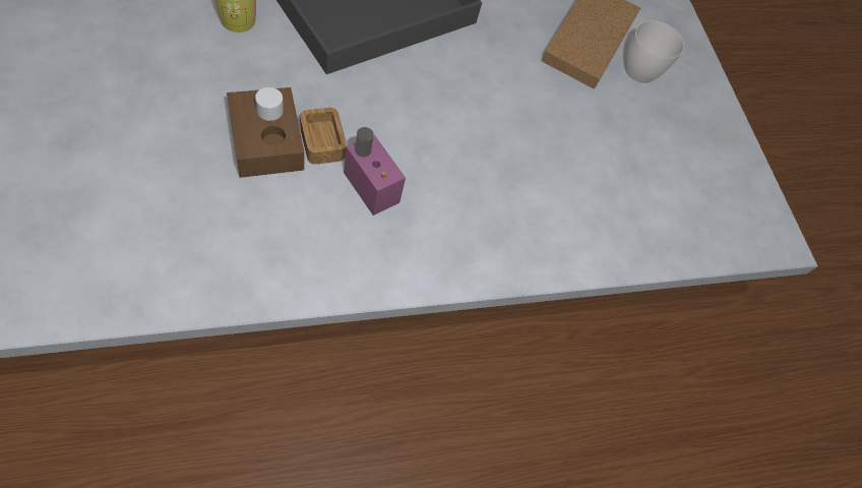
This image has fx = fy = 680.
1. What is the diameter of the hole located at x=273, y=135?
about 33 millimetres
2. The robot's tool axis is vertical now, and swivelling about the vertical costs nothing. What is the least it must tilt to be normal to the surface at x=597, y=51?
about 8 degrees
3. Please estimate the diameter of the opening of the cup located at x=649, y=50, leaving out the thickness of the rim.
about 80 millimetres
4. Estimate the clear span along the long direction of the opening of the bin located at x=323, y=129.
about 60 millimetres
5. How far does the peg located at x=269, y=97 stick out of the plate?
about 27 millimetres
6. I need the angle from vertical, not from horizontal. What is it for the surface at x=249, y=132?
about 90 degrees
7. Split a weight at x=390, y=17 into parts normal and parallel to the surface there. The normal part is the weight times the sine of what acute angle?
about 90 degrees
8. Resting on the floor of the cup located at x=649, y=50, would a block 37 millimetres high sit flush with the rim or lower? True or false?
true
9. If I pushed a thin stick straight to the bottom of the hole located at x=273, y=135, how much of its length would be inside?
about 17 millimetres
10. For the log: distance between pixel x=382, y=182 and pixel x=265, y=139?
about 182 millimetres
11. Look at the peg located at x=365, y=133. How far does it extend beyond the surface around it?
about 36 millimetres
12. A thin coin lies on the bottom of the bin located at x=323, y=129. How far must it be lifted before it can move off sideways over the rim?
about 21 millimetres
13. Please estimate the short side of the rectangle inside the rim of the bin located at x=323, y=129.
about 40 millimetres
